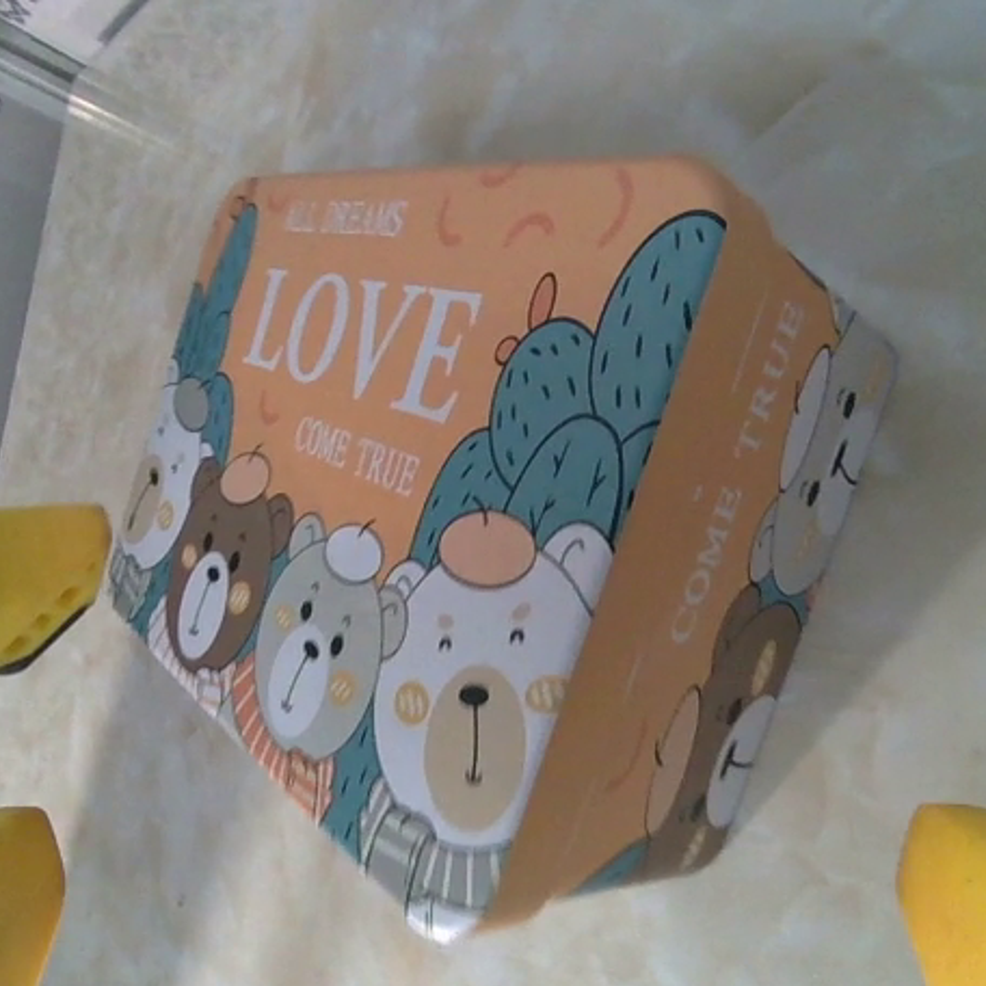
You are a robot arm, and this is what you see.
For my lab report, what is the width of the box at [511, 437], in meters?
Roughly 0.125 meters.
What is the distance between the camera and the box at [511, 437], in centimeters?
Roughly 14.1 centimeters.
